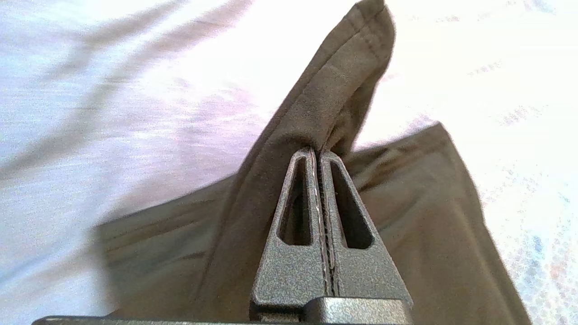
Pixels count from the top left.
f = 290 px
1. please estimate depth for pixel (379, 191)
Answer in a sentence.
Along the camera's viewing axis, pixel (379, 191) is 22.8 cm out.
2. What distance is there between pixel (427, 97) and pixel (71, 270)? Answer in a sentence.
Pixel (71, 270) lies at a distance from pixel (427, 97) of about 29.9 cm.
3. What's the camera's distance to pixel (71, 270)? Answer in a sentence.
The estimated depth of pixel (71, 270) from the camera is 16.1 cm.
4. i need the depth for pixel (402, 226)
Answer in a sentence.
The depth of pixel (402, 226) is 22.3 cm.
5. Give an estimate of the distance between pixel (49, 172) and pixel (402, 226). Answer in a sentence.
As the crow flies, pixel (49, 172) to pixel (402, 226) is 23.7 cm.
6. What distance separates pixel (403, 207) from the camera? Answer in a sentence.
Along the camera's viewing axis, pixel (403, 207) is 22.6 cm out.
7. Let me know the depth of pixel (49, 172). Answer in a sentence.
The image puts pixel (49, 172) at a depth of 17.1 cm.
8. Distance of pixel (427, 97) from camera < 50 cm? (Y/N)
Y
